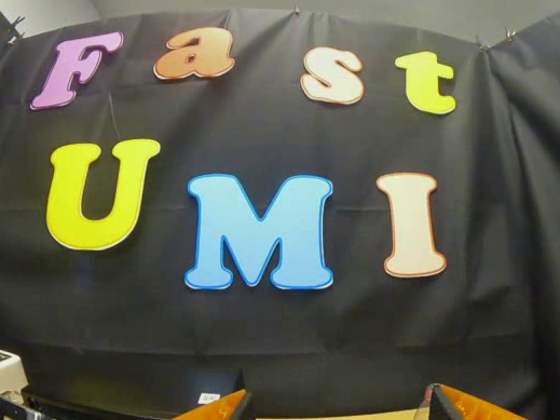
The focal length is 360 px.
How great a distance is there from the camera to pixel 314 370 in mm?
677

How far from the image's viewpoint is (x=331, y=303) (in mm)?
720

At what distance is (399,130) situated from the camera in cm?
83.8

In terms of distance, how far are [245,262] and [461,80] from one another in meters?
0.88

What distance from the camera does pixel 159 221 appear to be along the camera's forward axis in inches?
29.91

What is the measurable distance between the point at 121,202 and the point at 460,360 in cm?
92.2

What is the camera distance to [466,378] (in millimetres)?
663

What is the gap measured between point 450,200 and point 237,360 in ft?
2.19

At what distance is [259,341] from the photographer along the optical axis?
69.6 cm

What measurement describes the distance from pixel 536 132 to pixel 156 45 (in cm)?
111.3

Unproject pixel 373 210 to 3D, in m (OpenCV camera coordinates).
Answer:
(0.215, -0.002, 0.778)

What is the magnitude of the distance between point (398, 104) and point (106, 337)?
38.95 inches

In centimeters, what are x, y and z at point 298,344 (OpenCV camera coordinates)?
(3.3, 32.8, 69.4)

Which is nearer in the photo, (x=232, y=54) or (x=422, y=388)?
(x=422, y=388)

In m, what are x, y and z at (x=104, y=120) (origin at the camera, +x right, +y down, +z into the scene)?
(-0.475, -0.280, 0.817)

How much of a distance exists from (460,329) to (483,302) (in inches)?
3.96

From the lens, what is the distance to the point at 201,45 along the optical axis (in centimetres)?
87.8

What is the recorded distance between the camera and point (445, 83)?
2.951 ft

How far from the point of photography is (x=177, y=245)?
0.75 m
